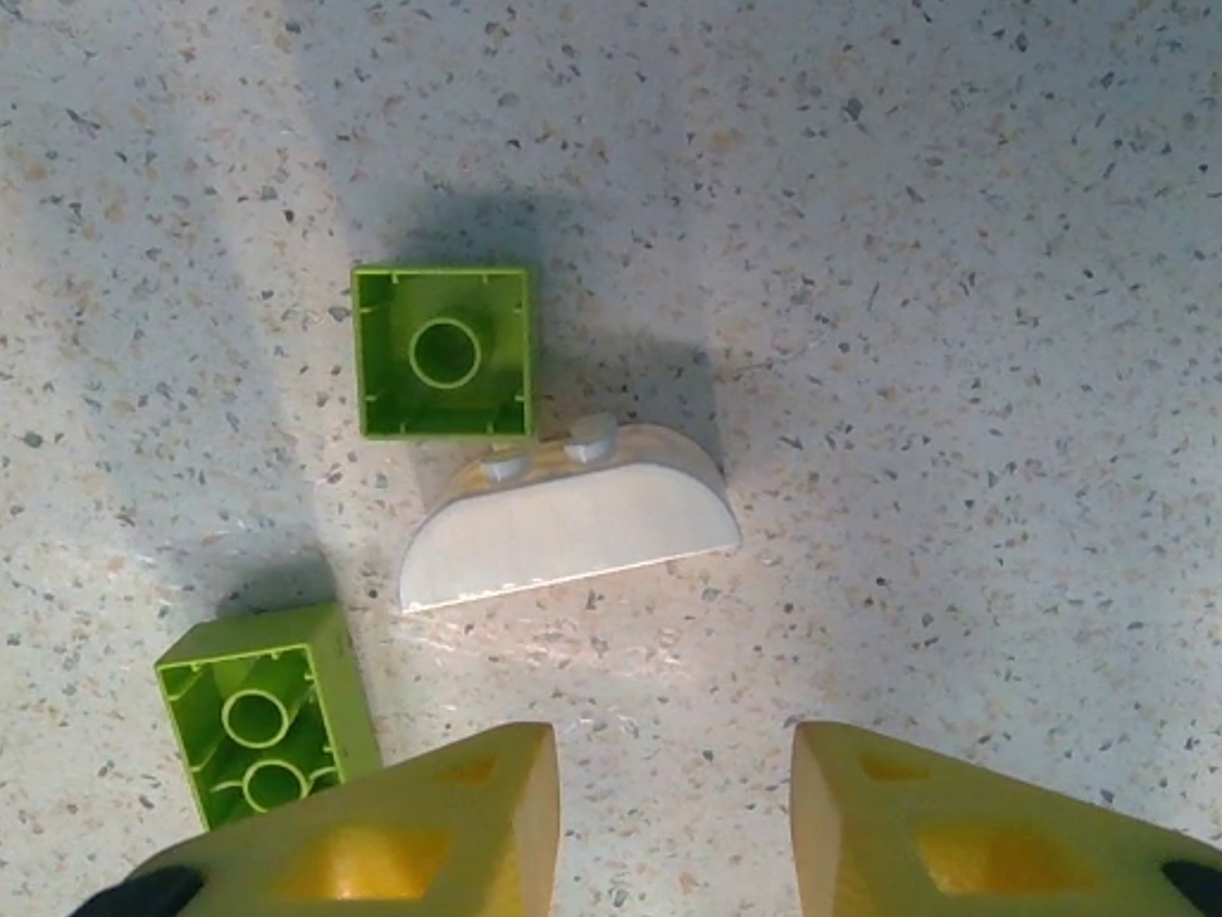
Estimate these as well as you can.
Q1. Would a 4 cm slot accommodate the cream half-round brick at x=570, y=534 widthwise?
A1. Yes.

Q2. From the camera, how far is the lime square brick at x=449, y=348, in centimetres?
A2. 17.6

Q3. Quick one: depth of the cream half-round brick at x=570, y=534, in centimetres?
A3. 16.8

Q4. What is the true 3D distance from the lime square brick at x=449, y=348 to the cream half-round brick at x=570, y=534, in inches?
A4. 1.7

